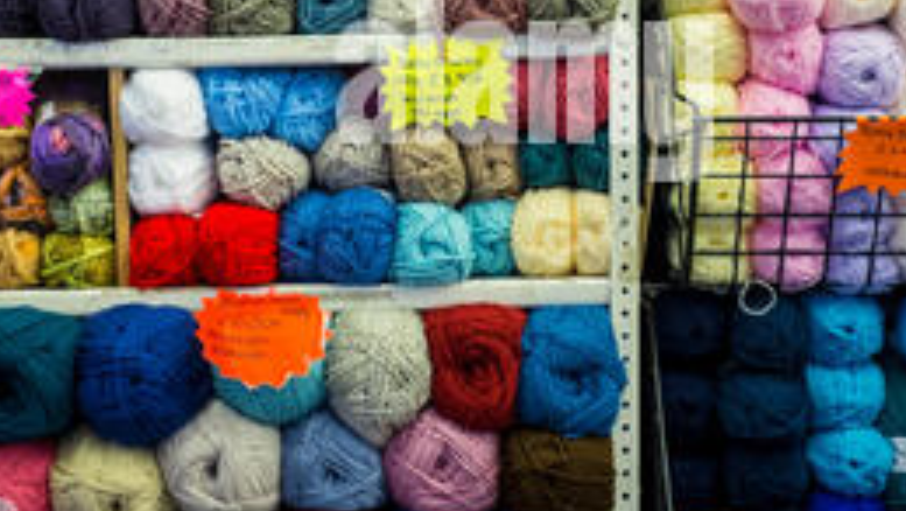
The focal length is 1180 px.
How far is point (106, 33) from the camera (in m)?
1.281
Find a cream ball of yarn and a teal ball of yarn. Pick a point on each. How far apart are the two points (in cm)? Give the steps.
Cream ball of yarn: pixel (379, 369), depth ~ 123.7 cm
Teal ball of yarn: pixel (8, 376), depth ~ 122.5 cm
Gap in the image plane ~ 38.3 cm
Depth gap = 123.7 - 122.5 = 1.2 cm
Straight-line distance = sqrt(gap in the image plane**2 + depth gap**2) = sqrt(38.3**2 + 1.2**2) = 38.3 cm
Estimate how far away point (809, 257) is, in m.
1.324
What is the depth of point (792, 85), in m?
1.321
